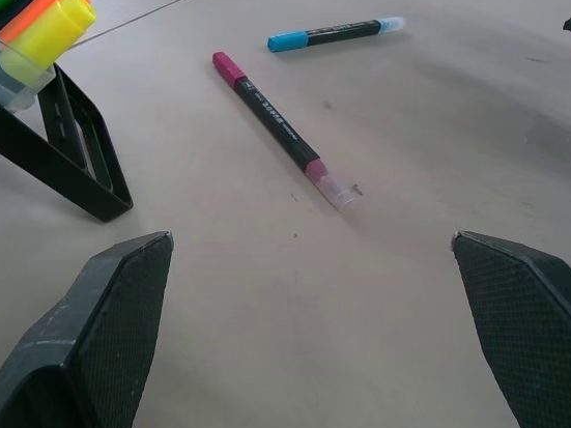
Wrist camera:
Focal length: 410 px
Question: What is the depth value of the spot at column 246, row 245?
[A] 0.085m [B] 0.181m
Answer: B

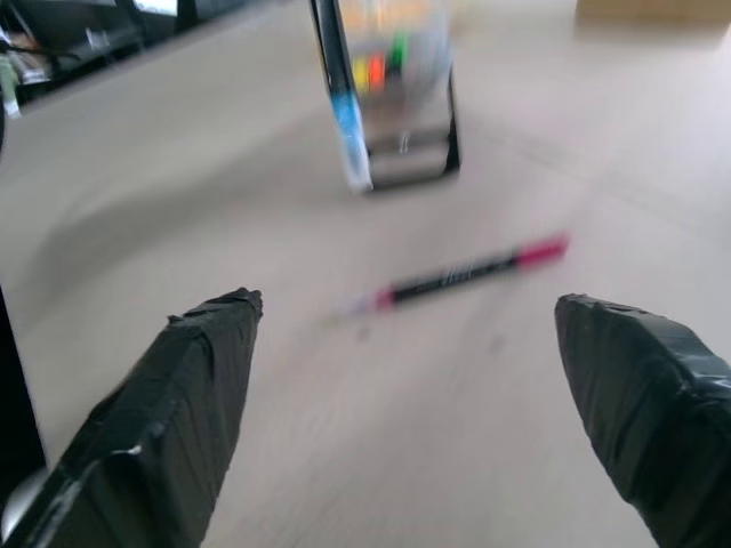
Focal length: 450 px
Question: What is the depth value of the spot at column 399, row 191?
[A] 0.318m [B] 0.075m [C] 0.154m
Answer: A

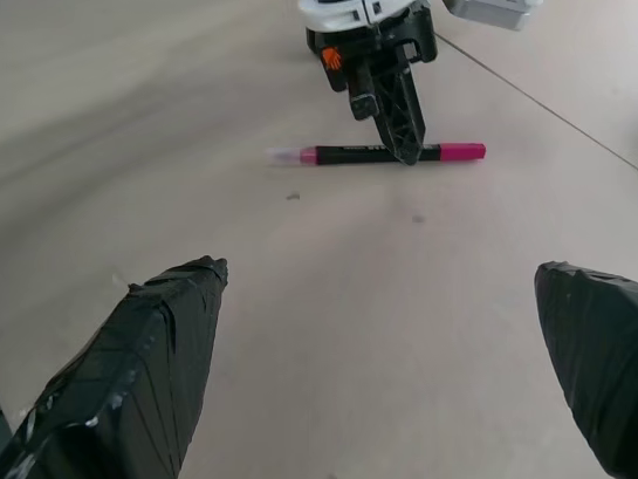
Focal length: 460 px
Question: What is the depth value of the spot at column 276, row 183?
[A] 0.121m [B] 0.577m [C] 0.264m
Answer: C

